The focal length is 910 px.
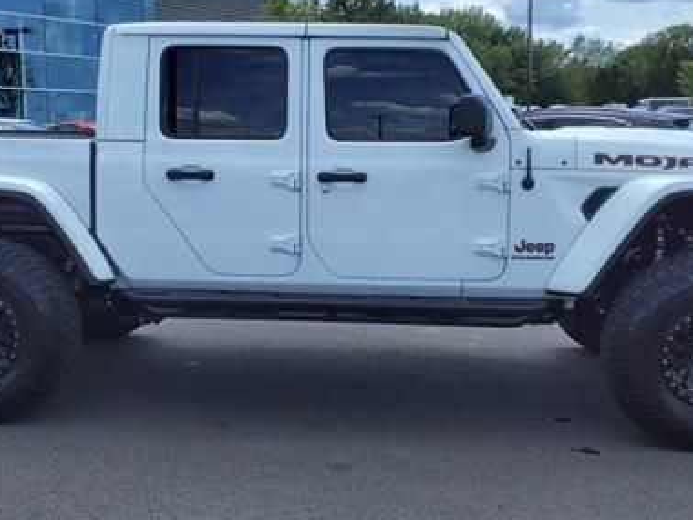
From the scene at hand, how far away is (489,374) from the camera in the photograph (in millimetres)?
6033

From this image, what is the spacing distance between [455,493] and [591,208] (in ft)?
5.38

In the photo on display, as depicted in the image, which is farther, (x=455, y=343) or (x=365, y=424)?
(x=455, y=343)

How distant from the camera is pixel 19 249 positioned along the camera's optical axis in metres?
4.94

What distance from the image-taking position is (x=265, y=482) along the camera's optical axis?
13.6ft

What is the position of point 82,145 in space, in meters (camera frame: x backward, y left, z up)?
(-4.86, 1.42, 0.62)

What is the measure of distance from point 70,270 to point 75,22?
106 ft

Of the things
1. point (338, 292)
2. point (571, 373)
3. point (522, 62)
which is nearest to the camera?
point (338, 292)

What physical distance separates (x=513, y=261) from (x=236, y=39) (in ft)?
6.25

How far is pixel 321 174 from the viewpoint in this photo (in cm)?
474

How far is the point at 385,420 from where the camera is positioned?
199 inches

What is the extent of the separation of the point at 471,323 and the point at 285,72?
1676mm

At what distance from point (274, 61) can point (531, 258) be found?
1721 millimetres

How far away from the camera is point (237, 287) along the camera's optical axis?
4.92m

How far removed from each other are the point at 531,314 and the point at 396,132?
3.90ft

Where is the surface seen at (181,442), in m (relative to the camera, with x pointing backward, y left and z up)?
(-4.66, 0.85, -0.93)

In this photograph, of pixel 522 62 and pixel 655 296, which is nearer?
pixel 655 296

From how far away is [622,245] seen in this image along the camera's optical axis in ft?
15.0

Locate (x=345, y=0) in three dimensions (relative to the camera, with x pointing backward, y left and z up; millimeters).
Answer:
(-35157, 41, 10021)

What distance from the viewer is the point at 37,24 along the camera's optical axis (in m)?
33.3

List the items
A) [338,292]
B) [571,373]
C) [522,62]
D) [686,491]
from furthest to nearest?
[522,62], [571,373], [338,292], [686,491]

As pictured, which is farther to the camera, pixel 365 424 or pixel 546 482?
pixel 365 424

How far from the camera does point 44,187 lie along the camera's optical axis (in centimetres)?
481
